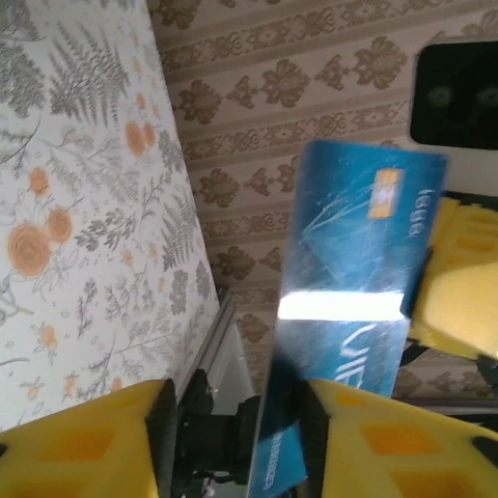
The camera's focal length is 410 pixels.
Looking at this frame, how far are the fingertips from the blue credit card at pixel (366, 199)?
It measures 2.1 inches.

